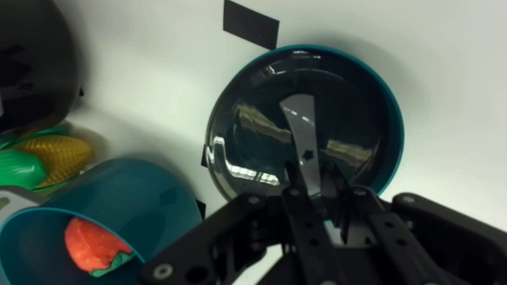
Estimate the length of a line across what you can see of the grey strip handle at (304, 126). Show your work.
Actual size: about 4.8 cm
Edges: (294, 94), (320, 176)
Size in the image = sqrt((320 - 294)^2 + (176 - 94)^2) = 86 px
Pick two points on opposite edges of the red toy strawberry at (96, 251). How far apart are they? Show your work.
Actual size: about 4.9 cm
Edges: (65, 229), (119, 267)
Size in the image = sqrt((119 - 65)^2 + (267 - 229)^2) = 66 px
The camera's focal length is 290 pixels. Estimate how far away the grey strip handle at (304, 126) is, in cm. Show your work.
Depth = focal length * actual size / size in the image = 290 * 4.8 / 86 = 16.2 cm
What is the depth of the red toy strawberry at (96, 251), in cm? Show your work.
Depth = focal length * actual size / size in the image = 290 * 4.9 / 66 = 21.5 cm
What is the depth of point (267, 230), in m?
0.122
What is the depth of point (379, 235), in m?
0.092
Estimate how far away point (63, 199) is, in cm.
16.6
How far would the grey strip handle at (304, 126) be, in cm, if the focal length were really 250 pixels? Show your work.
Depth = focal length * actual size / size in the image = 250 * 4.8 / 86 = 14.0 cm
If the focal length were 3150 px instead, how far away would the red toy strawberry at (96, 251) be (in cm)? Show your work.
Depth = focal length * actual size / size in the image = 3150 * 4.9 / 66 = 233.9 cm
